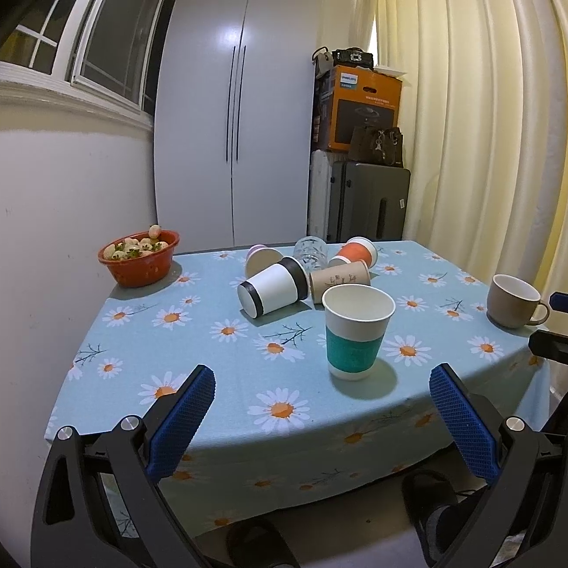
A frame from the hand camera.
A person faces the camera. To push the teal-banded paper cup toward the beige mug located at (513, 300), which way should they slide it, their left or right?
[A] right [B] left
B
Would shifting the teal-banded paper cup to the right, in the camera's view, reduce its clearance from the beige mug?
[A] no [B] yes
B
